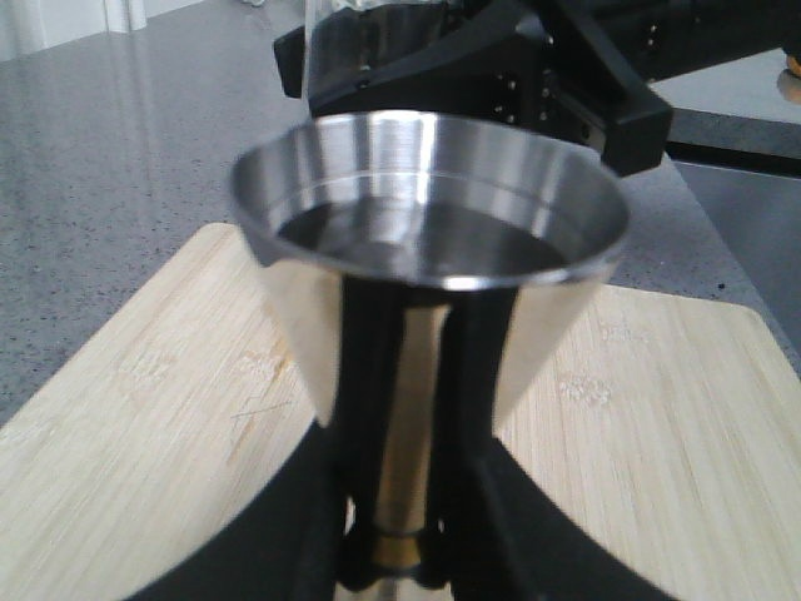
1. From the jaws, how far left or right is the spout lip at <334, 157>? Report lengths in centimeters.
Left by 0.9 cm.
2. Relative to the claw's center line in the wrist camera, how far up or down is the spout lip at <334, 157>?
(a) down by 5.6 cm
(b) up by 5.6 cm
(b)
